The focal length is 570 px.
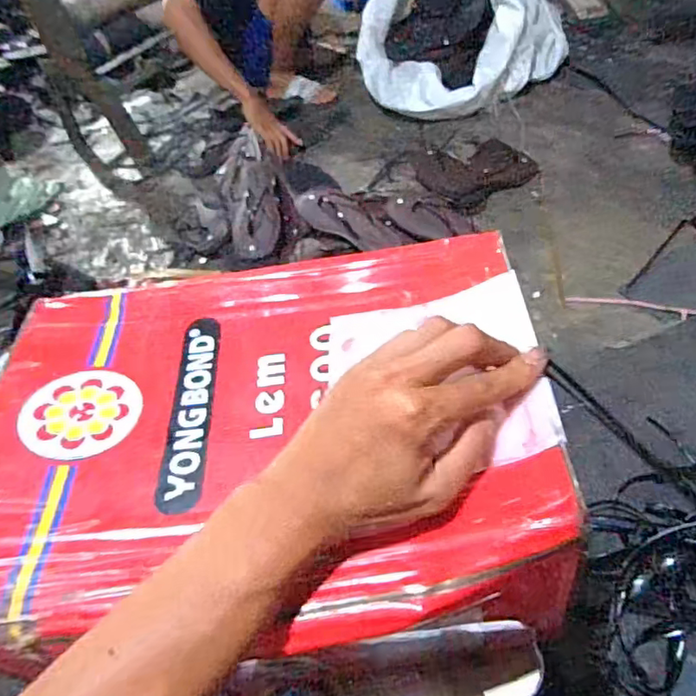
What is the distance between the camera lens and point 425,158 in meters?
1.305

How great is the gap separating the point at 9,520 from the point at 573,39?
1777 mm

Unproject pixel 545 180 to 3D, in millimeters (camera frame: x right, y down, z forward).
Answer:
(442, -377, 1196)

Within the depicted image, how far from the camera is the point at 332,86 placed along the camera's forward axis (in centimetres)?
159.2

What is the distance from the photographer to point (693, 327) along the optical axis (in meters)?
0.864

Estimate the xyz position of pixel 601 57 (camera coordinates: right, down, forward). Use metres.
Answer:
(0.715, -0.822, 1.471)

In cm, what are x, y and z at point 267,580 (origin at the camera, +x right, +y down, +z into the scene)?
(-3.5, 10.6, 27.4)

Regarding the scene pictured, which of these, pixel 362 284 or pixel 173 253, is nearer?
pixel 362 284

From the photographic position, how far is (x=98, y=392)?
399 millimetres

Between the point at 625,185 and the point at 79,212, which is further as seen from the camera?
the point at 79,212

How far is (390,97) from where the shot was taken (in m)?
1.451

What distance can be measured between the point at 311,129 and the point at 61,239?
25.35 inches

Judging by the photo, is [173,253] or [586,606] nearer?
[586,606]

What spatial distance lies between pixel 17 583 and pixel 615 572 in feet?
1.996

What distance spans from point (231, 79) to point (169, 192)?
1.015 ft

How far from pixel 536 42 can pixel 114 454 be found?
1510mm

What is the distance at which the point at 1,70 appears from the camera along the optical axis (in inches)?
74.48

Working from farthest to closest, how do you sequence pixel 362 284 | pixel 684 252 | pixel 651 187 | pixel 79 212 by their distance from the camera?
pixel 79 212 > pixel 651 187 > pixel 684 252 > pixel 362 284

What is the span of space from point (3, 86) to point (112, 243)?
0.941 metres

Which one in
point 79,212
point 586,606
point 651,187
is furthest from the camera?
point 79,212

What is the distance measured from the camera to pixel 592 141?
4.155 ft

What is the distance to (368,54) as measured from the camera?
1581mm

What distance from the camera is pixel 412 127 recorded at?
1409mm
